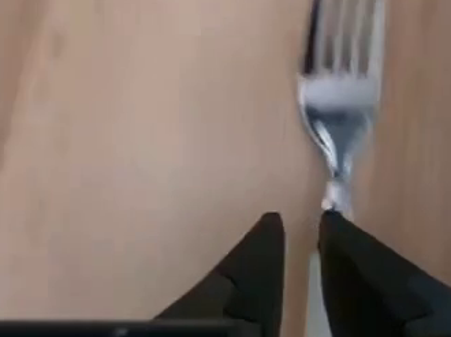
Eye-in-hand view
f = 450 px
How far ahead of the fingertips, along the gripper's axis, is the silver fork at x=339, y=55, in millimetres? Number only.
40
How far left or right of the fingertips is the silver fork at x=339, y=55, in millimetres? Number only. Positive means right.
12
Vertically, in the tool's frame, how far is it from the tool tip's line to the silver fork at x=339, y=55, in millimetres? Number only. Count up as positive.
36
